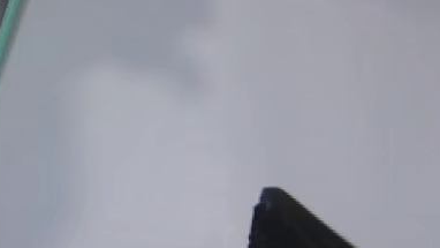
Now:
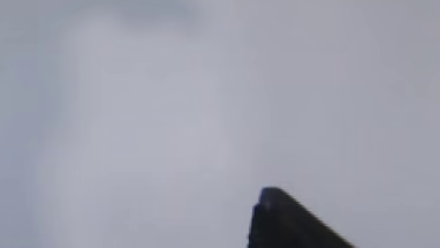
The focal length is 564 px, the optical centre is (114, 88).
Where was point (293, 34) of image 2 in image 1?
[292, 125]
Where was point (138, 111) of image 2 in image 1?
[144, 199]
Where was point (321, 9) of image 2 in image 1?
[318, 103]
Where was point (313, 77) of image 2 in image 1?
[314, 168]
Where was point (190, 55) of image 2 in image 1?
[194, 145]
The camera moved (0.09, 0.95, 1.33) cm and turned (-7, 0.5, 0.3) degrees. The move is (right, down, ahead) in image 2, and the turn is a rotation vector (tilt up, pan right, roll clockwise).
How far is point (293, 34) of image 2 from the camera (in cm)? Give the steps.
Same point in image 1: (292, 125)
Lens distortion: small
With the camera's turn undone = (292, 125) rotated by (7, -0.5, -0.3) degrees = (287, 55)
Parallax in y = 55 - 34 = 21 px
Pixels from centre = 55 - 88 = -33 px
Depth = (focal length * move down - pixels from centre * move ahead) / parallax = (564 * 0.95 - (-33) * 1.33) / 21 = (535.8 - (-43.89)) / 21 = 579.69 / 21 = 27.6 cm
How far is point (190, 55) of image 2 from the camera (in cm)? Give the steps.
Same point in image 1: (194, 145)
Lens distortion: small
With the camera's turn undone = (194, 145) rotated by (7, -0.5, -0.3) degrees = (189, 75)
Parallax in y = 75 - 55 = 20 px
Pixels from centre = 75 - 88 = -13 px
Depth = (focal length * move down - pixels from centre * move ahead) / parallax = (564 * 0.95 - (-13) * 1.33) / 20 = (535.8 - (-17.29)) / 20 = 553.09 / 20 = 27.7 cm
